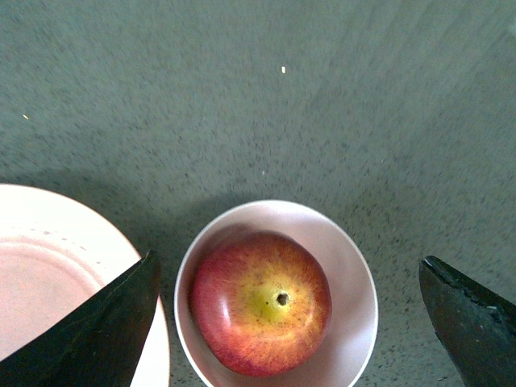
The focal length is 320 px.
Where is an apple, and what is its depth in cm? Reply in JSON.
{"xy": [260, 300], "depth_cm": 15.3}
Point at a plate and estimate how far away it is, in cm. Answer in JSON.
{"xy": [61, 251], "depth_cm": 20.9}
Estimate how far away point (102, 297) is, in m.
0.078
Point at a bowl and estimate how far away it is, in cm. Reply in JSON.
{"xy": [337, 363], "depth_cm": 18.1}
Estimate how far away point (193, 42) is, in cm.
32.7
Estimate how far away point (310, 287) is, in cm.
15.9
